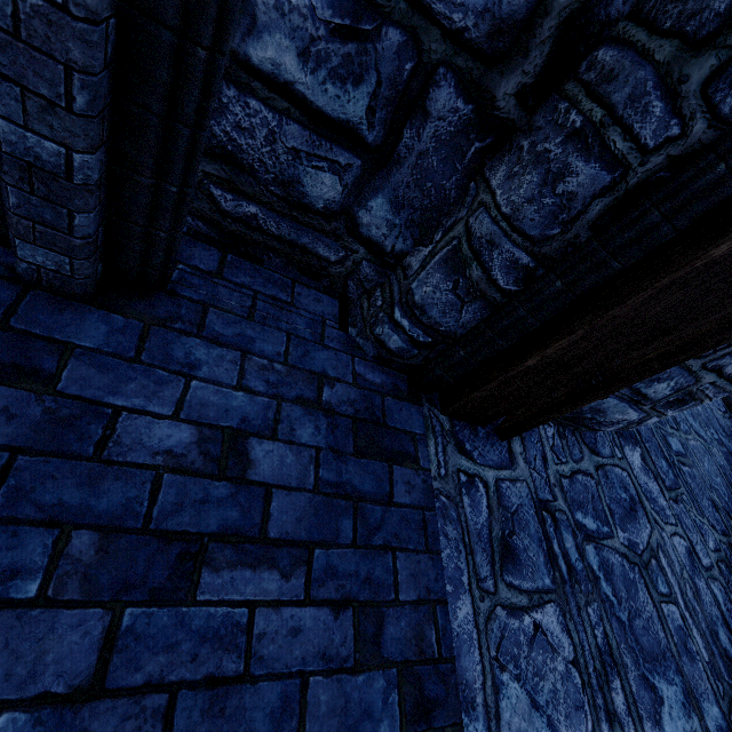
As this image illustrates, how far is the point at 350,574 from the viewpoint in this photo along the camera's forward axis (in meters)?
1.39

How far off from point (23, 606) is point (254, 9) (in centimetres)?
182

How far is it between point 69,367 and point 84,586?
2.21 ft

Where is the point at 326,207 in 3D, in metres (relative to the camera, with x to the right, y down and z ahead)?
(-0.19, -0.75, 1.73)

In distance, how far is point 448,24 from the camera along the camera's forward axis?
1.20m

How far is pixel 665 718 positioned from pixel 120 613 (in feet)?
8.68

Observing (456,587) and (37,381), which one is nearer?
(37,381)

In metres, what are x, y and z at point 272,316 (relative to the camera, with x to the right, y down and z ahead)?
(-0.46, -0.25, 1.81)

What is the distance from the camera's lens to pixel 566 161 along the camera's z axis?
1.24 m

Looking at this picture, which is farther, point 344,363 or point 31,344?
point 344,363

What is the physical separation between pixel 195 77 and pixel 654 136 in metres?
1.33

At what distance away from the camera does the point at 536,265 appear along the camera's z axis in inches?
59.0

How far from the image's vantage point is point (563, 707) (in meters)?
1.59

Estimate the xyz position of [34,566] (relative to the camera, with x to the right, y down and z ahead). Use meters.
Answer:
(-0.86, 0.52, 0.95)

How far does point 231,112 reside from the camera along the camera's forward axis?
4.58ft

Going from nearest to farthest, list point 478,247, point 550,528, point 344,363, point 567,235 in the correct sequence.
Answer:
point 567,235
point 478,247
point 344,363
point 550,528

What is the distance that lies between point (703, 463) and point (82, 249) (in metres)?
5.85

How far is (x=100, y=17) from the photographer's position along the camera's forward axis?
0.75m

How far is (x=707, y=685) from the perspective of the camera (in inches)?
87.0

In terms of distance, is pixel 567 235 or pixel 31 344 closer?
pixel 31 344

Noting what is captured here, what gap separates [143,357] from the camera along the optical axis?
54.0 inches

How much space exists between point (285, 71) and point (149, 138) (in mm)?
588

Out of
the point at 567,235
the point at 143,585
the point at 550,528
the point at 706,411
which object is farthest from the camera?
the point at 706,411
